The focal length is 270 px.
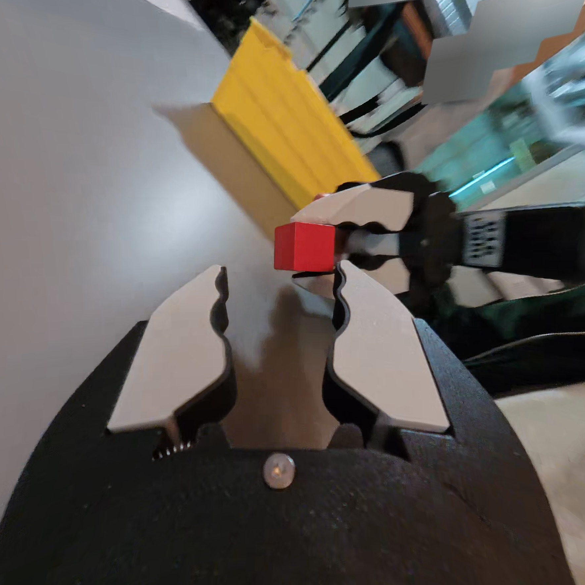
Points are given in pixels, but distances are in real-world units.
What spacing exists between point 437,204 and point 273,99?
0.25m

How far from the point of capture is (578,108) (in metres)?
3.17

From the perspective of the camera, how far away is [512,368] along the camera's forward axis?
292mm

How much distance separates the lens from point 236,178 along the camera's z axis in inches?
12.00

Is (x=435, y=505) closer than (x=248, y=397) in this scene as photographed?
Yes

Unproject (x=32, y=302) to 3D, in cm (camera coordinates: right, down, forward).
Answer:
(-11.2, 0.4, 11.1)

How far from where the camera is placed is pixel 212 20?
2.92 meters

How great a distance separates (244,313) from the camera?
0.21 m

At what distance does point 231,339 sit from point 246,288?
5.4cm

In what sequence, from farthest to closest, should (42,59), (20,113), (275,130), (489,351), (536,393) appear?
(275,130) > (489,351) > (536,393) > (42,59) > (20,113)

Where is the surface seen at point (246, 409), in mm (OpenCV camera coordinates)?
(-29, 73, 167)

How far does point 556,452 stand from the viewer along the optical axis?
0.23 m

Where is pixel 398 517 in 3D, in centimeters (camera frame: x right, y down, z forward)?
(1.7, 3.7, 4.5)

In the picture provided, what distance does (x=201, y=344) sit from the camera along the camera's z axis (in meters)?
0.08

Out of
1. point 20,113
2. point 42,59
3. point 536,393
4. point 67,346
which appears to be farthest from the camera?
point 536,393

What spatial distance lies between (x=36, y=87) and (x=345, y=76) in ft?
5.34

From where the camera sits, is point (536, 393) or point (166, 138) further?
point (536, 393)

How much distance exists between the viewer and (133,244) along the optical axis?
16.1 cm

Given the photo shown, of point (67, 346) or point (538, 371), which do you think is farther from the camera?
point (538, 371)

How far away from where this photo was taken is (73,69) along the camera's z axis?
0.19m

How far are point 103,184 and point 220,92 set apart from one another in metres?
0.26

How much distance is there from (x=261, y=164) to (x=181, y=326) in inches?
13.88

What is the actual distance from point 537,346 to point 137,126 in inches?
17.24
